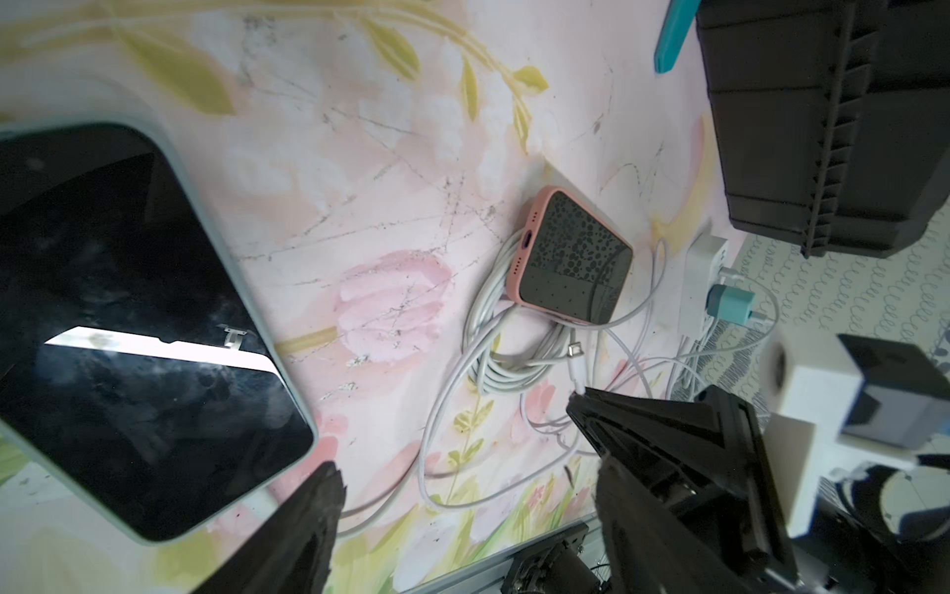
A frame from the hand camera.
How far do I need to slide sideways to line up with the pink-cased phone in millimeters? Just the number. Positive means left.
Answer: -42
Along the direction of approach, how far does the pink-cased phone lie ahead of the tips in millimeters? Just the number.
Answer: 140
